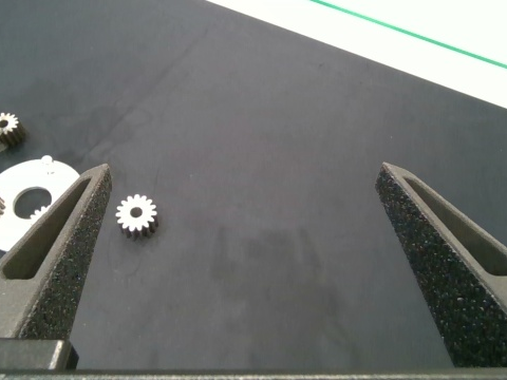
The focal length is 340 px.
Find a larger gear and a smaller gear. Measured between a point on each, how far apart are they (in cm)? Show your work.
Larger gear: pixel (4, 127), depth ≈ 50.1 cm
Smaller gear: pixel (138, 221), depth ≈ 43.0 cm
Gap across the image ≈ 25.1 cm
Depth gap = 50.1 - 43.0 = 7.1 cm
Total distance = √(gap across the image² + depth gap²) = √(25.1² + 7.1²) = 26.1 cm
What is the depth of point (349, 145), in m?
0.548
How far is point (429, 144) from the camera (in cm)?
56.0
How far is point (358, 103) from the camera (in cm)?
59.5
